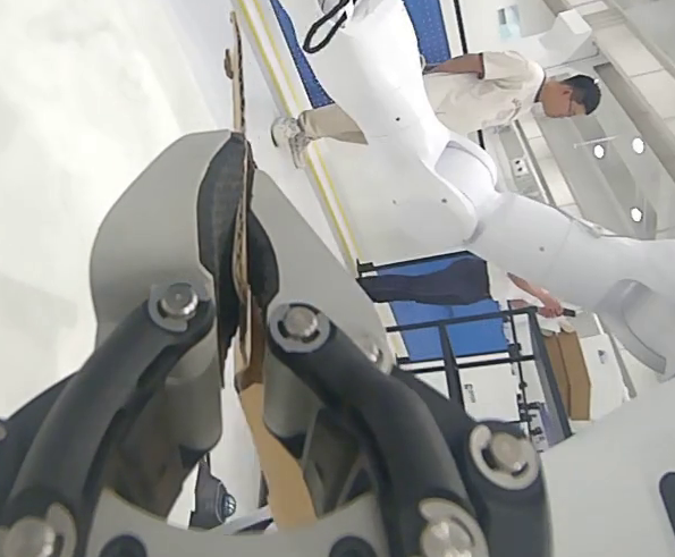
What is the true 3D distance from the point at 590,372 to the point at 123,294 (mm)? A rough figure will do. Just the number. 2244
Compute the depth of the point at 424,197 in camera coordinates. Report lengths in mm. A rough figure will do. Just the number. 640
Report the depth value at the point at 98,208. Report lengths in mm. A rough figure will do. Just the number. 434
Distance between the point at 98,208 and the point at 271,40 please
Report lengths in mm. A rough figure will do. Just the number. 3107
